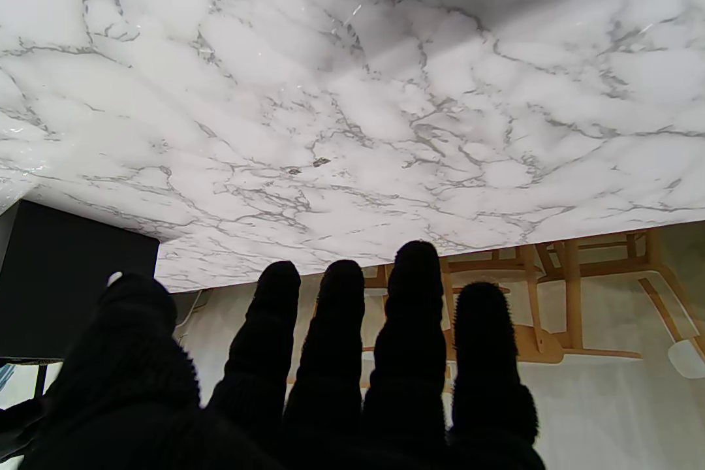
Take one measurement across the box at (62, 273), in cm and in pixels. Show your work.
Physical size ≈ 14.7 cm
Endpoints: (37, 360), (79, 216)
Size in the image = √((79 - 37)² + (360 - 216)²) = 150 px
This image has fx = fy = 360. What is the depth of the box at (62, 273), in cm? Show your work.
Distance from the camera = focal length × physical size / size in the image = 360 × 14.7 / 150 = 35.3 cm
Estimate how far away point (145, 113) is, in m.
0.214
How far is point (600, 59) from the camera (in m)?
0.164
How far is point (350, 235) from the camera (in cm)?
40.7
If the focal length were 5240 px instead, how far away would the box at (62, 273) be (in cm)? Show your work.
Distance from the camera = focal length × physical size / size in the image = 5240 × 14.7 / 150 = 513.5 cm
